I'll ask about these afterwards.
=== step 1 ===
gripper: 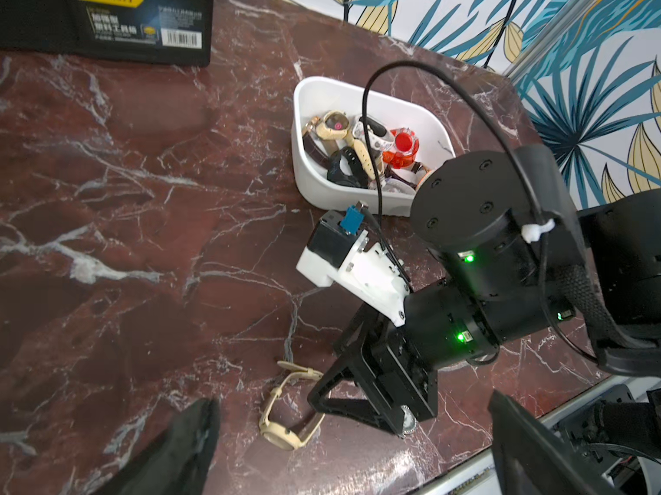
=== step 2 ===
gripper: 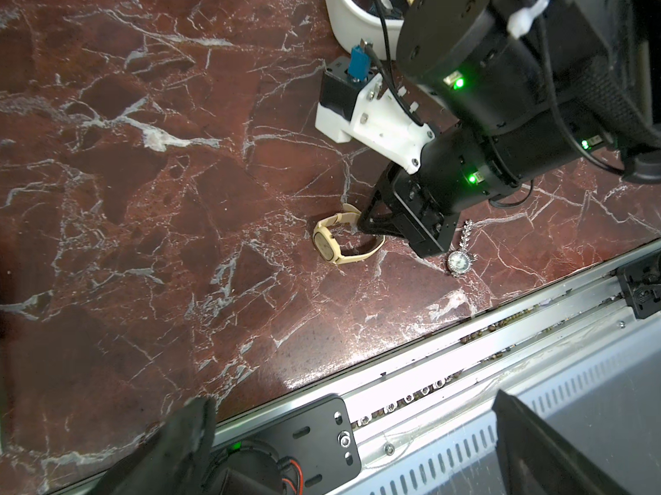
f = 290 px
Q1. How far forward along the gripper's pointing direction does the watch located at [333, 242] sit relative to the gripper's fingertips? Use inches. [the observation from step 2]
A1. 7.7 in

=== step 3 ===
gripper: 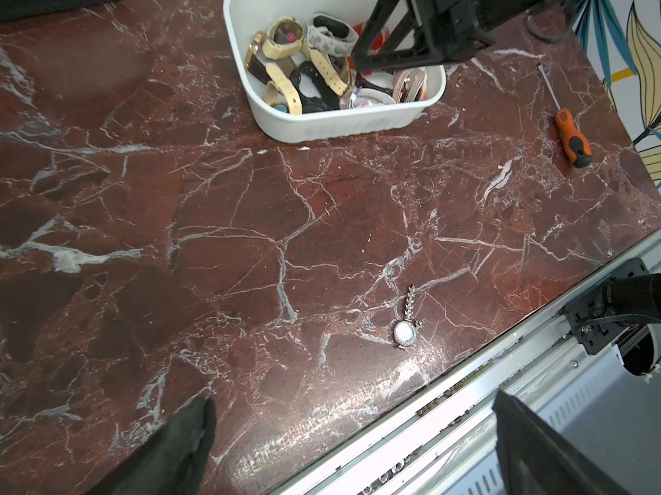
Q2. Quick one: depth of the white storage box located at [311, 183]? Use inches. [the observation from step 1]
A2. 13.0 in

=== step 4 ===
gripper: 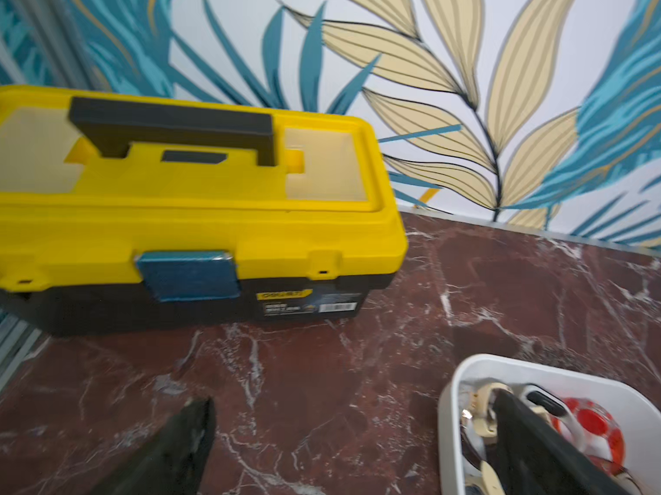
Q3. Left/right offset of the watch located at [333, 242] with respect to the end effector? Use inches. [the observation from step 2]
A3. left by 0.8 in

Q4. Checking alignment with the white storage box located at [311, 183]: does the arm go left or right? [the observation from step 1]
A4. left

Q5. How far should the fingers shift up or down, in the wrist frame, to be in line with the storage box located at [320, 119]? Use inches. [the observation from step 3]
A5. up by 2.3 in

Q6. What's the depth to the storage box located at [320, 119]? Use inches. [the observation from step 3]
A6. 11.8 in

